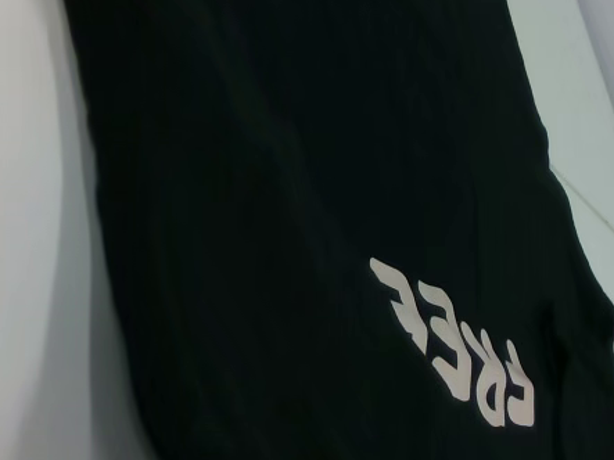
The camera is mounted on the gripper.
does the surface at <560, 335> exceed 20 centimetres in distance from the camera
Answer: Yes
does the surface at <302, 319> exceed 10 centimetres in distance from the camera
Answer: Yes
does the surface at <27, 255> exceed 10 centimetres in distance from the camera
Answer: Yes
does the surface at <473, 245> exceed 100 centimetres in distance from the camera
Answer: No
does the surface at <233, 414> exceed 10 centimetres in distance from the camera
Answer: Yes
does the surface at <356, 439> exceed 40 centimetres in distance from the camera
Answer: No
